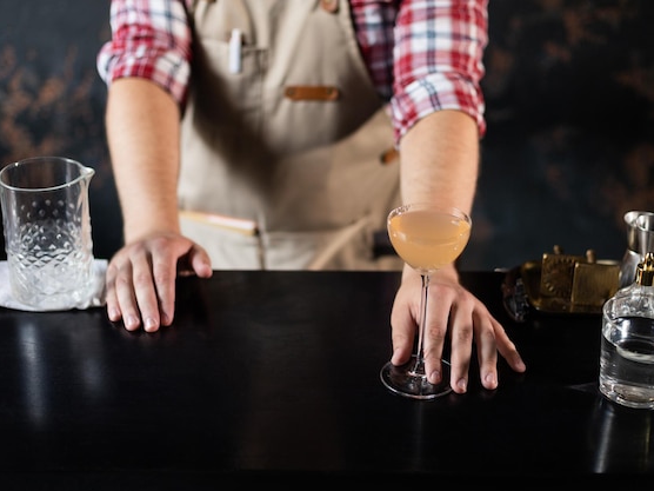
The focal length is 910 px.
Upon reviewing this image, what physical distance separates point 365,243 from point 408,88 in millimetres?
572

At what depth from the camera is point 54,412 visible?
1.15 metres

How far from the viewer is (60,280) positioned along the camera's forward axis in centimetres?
144

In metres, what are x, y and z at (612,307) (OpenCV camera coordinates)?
(0.39, 0.08, 1.23)

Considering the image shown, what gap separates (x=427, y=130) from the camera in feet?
5.77

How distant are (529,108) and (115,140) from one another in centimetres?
151

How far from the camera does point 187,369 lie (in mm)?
1256

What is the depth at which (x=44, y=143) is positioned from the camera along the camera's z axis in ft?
9.68

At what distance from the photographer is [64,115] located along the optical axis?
9.56 feet

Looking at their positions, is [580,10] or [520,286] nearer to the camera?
[520,286]

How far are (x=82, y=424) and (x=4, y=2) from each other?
2.05 m

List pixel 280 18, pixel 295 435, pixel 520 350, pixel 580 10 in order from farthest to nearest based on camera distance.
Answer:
pixel 580 10 → pixel 280 18 → pixel 520 350 → pixel 295 435

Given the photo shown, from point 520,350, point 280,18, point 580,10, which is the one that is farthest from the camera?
point 580,10

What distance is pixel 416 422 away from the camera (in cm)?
113

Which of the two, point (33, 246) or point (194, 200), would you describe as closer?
point (33, 246)

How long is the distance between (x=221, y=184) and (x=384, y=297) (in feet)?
2.52

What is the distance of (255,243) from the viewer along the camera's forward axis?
2205mm

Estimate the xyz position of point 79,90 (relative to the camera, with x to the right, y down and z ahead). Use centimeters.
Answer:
(-78, -49, 289)

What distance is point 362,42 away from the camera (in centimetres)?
202

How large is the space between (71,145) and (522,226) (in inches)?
59.4

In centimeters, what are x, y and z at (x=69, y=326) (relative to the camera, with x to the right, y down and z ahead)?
(-39, 12, 139)

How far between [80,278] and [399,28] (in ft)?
2.78

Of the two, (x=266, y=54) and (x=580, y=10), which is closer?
(x=266, y=54)
